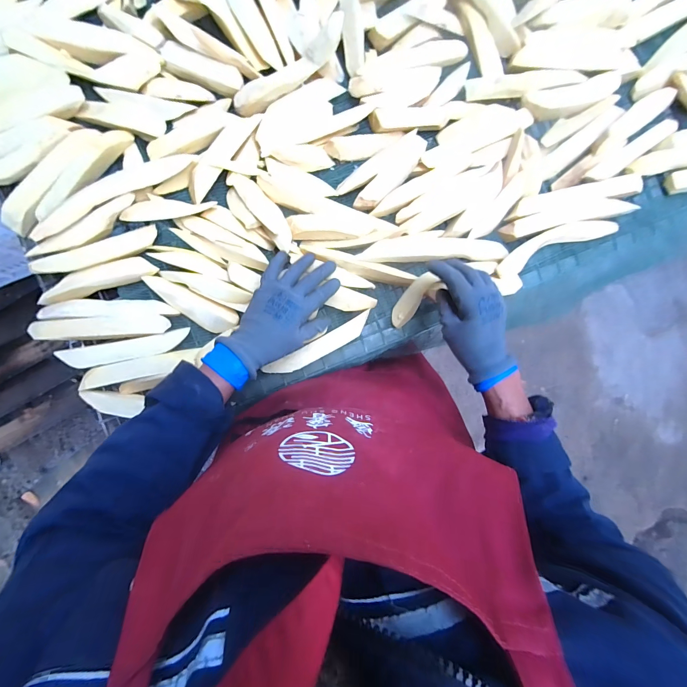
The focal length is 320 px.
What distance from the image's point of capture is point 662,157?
508 millimetres

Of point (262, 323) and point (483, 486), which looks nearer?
point (483, 486)

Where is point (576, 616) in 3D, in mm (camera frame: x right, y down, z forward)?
(115, 134, 158)

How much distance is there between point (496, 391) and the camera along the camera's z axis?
0.38 meters

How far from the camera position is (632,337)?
1.38 meters

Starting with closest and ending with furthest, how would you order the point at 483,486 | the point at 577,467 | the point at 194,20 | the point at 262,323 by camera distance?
1. the point at 483,486
2. the point at 262,323
3. the point at 194,20
4. the point at 577,467

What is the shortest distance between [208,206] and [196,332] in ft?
0.63

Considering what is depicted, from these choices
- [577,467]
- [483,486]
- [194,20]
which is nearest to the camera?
[483,486]

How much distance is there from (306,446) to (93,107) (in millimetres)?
570

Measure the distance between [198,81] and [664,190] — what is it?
0.75 m

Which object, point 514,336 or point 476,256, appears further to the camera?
point 514,336

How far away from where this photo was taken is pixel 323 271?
1.471 ft

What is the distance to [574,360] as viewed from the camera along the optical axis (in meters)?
1.42

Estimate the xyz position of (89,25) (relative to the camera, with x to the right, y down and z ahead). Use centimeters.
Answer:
(-35.9, -44.8, 45.2)

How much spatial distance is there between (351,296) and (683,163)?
56.6 cm

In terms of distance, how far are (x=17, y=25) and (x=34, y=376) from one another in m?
1.23

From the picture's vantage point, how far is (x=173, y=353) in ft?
1.57

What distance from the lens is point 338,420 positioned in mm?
268

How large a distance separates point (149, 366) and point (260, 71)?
0.46 meters

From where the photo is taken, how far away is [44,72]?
43.1 cm

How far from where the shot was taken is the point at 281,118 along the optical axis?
0.47m

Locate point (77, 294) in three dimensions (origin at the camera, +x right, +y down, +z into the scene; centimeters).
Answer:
(-39.3, -7.2, 47.4)

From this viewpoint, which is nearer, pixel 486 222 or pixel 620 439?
pixel 486 222
